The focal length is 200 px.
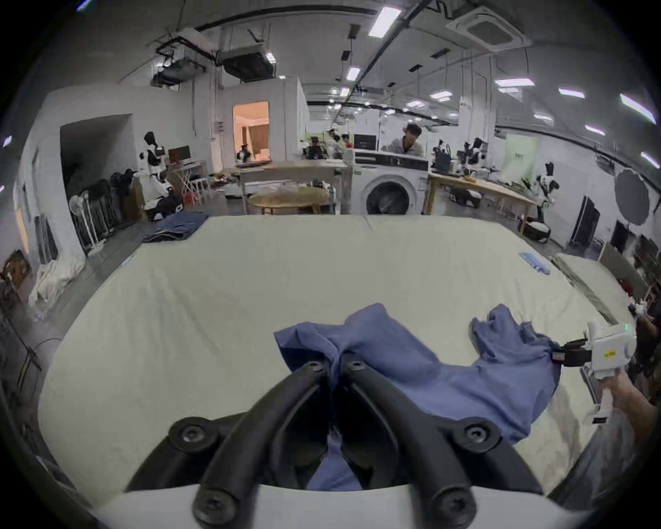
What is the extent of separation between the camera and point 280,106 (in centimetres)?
443.0

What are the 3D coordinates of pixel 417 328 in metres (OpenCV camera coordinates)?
(0.179, 0.133, 0.371)

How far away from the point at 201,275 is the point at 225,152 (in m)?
6.265

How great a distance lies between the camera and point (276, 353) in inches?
12.45

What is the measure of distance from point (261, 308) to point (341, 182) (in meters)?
1.407

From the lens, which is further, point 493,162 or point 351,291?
point 493,162

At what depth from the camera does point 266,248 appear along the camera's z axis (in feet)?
2.015

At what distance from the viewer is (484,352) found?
0.302 meters

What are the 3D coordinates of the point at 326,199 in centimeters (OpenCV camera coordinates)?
(-3.3, -56.0, 163.7)

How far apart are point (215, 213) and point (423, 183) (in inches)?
111.40

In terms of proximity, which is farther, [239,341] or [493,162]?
[493,162]

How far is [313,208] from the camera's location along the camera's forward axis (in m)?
1.558

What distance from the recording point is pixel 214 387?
0.796 feet

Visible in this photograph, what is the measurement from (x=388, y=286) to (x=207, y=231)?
2.306 ft

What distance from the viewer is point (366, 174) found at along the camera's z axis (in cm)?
127.6

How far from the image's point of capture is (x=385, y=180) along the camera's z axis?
1314 mm

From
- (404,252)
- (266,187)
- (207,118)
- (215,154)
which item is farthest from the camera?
(215,154)

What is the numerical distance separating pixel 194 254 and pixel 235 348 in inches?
16.09

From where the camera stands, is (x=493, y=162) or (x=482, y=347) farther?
(x=493, y=162)

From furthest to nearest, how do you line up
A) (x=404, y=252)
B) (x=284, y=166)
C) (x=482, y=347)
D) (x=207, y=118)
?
(x=207, y=118) → (x=284, y=166) → (x=404, y=252) → (x=482, y=347)

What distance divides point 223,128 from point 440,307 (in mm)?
6777

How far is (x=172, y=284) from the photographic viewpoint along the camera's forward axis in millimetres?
427

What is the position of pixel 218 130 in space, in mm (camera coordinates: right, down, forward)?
(-3281, -3948, 4347)
